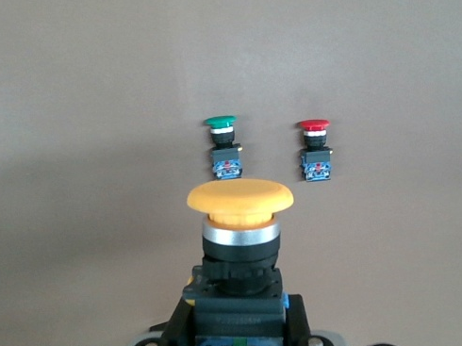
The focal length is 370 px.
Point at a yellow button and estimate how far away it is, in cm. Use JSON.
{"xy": [237, 203], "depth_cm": 13.5}
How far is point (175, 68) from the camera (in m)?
0.449
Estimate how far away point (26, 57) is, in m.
0.422
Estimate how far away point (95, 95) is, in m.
0.441
